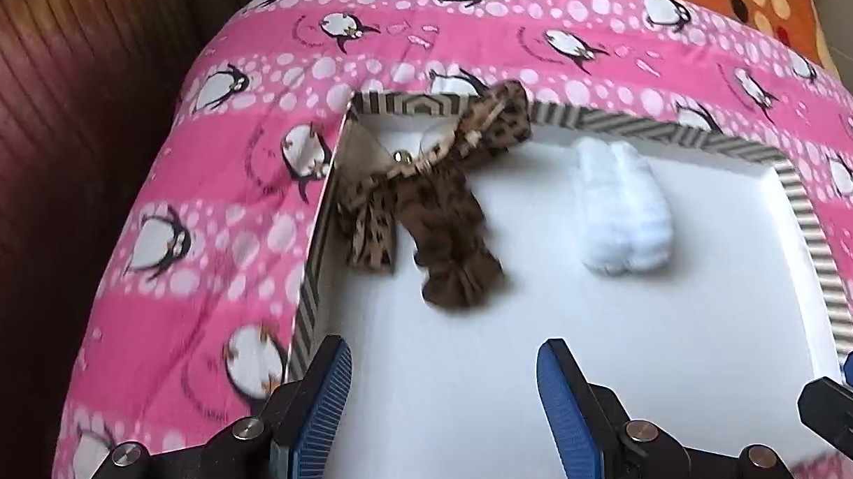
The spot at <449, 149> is 0.017 m above the table.
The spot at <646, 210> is 0.030 m above the table.
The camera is 0.205 m above the table.
